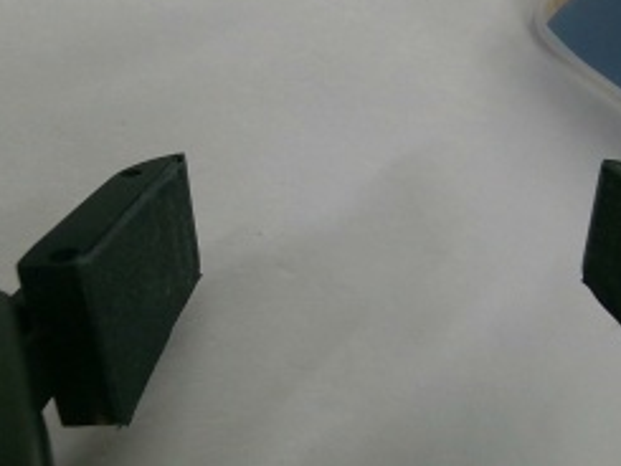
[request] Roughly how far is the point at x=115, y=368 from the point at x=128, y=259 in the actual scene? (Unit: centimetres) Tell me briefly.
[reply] 1.4 cm or so.
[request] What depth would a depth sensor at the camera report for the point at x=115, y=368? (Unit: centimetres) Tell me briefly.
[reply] Estimated at 7.5 cm.
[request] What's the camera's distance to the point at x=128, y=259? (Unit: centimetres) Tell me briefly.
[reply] About 7.8 cm from the camera.
